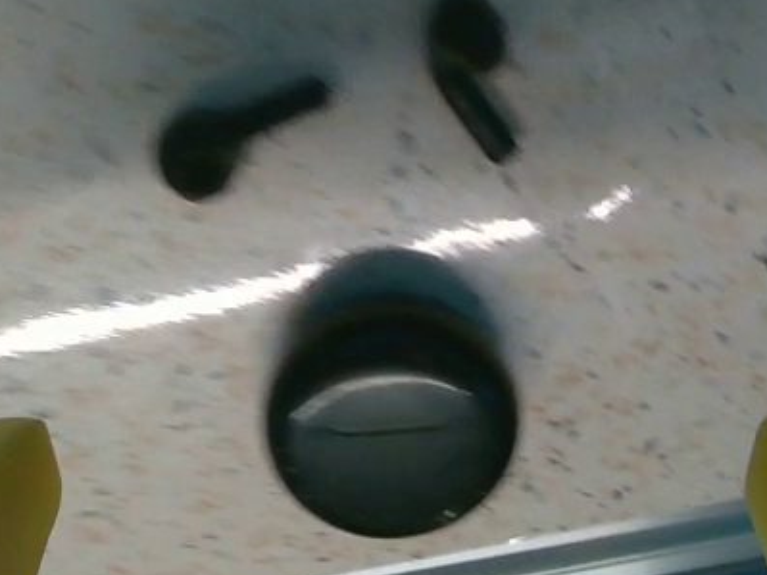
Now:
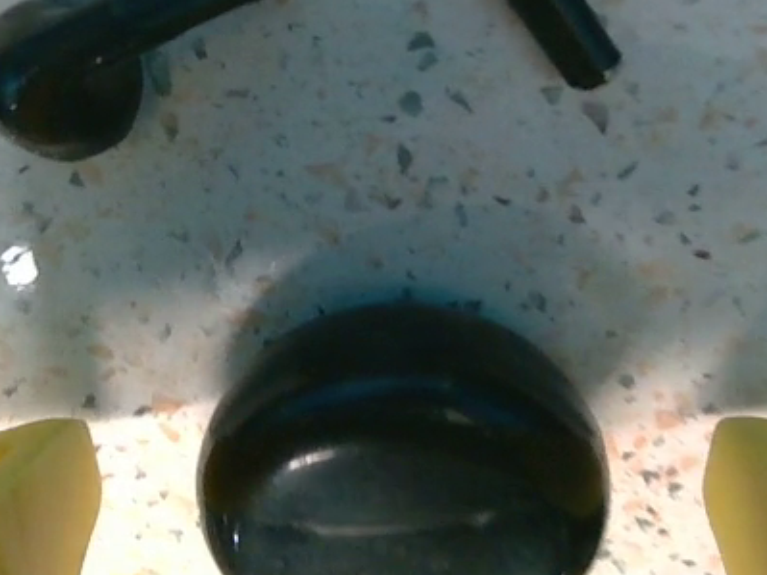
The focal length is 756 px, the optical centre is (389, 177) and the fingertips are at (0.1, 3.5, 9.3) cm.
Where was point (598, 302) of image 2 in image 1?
[512, 299]
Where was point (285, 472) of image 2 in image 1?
[320, 395]
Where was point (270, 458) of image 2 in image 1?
[311, 388]
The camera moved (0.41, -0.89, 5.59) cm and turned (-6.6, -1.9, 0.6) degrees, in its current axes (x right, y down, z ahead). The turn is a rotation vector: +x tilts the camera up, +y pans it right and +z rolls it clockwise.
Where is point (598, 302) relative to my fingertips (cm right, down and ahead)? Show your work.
Match in image 1: (512, 299)
Lens distortion: small
Corrected for the turn = (512, 299) rotated by (6.6, 1.9, -0.6) degrees = (537, 210)
Disparity in y = 210 − 302 = -92 px
Pixels from centre = 210 − 177 = 33 px
Depth = (focal length × move down − pixels from centre × move ahead) ÷ disparity = (756 × (-0.89) − 33 × 5.59) ÷ (-92) = (-672.84 − 184.47) ÷ (-92) = -857.31 ÷ (-92) = 9.3 cm
Right of the camera = (x − centre x) × depth ÷ focal length = (598 − 389) × 9.3 ÷ 756 = 2.6 cm
Down from the camera = (y − centre y) × depth ÷ focal length = (302 − 177) × 9.3 ÷ 756 = 1.5 cm
From the fingertips = (right, down, depth) − fingertips = (2.6, 1.5, 9.3) − (0.1, 3.5, 9.3) = (2.5, -2.0, 0.0) cm
Would closing now pinch that exact spot? maybe
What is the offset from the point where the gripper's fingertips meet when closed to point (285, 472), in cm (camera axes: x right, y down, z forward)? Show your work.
Match in image 1: (320, 395)
Lens distortion: small
Corrected for the turn = (320, 395) rotated by (6.6, 1.9, -0.6) degrees = (348, 303)
Disparity in y = 303 − 472 = -169 px
Pixels from centre = 303 − 177 = 126 px
Depth = (focal length × move down − pixels from centre × move ahead) ÷ disparity = (756 × (-0.89) − 126 × 5.59) ÷ (-169) = (-672.84 − 704.34) ÷ (-169) = -1377.18 ÷ (-169) = 8.1 cm
Right of the camera = (x − centre x) × depth ÷ focal length = (285 − 389) × 8.1 ÷ 756 = -1.1 cm
Down from the camera = (y − centre y) × depth ÷ focal length = (472 − 177) × 8.1 ÷ 756 = 3.2 cm
From the fingertips = (right, down, depth) − fingertips = (-1.1, 3.2, 8.1) − (0.1, 3.5, 9.3) = (-1.2, -0.3, -1.2) cm
Would closing now pinch that exact spot? yes
